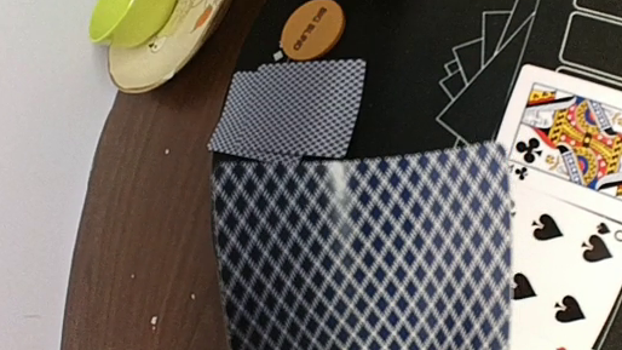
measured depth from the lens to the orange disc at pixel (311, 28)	25.8 cm
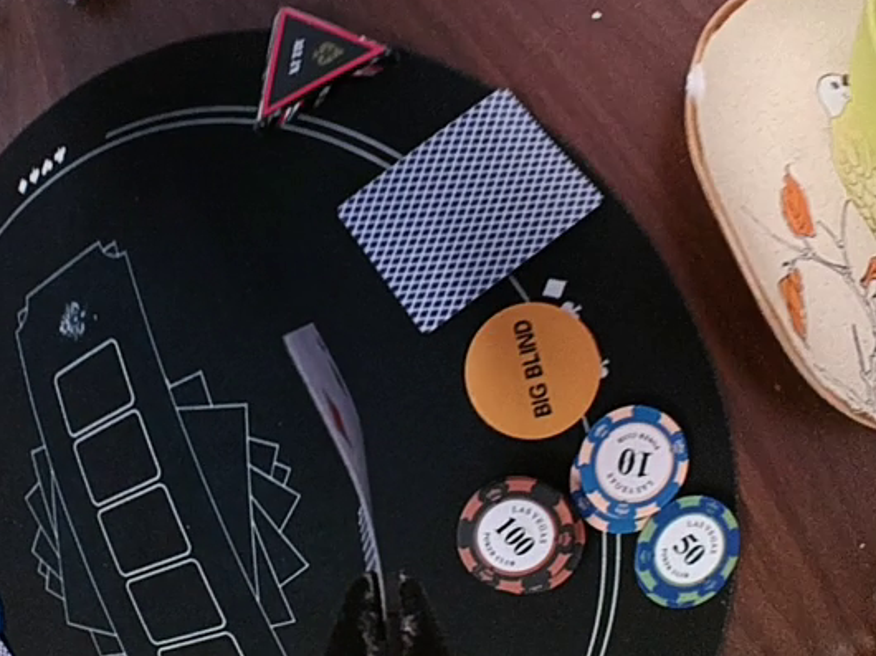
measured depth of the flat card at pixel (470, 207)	21.0 cm
